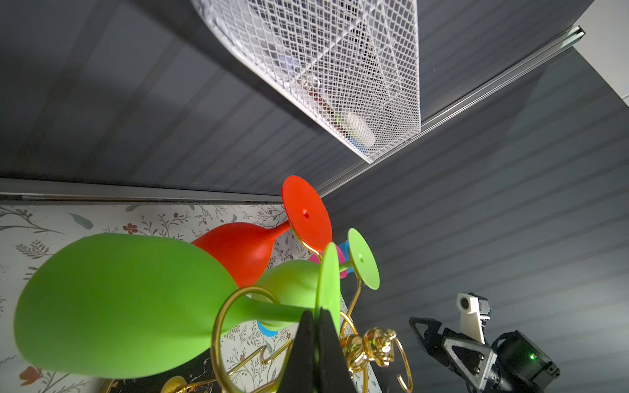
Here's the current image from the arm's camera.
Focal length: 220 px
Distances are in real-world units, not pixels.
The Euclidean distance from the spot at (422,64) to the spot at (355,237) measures 38.7 cm.
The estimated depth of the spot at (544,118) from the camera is 63.7 cm.
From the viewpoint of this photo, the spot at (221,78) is 29.3 cm away.
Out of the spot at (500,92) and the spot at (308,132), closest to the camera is the spot at (308,132).
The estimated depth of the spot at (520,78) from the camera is 66.6 cm.
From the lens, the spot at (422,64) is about 45.6 cm away.
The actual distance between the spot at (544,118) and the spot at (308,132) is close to 69.8 cm.
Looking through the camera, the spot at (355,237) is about 29.2 cm away.
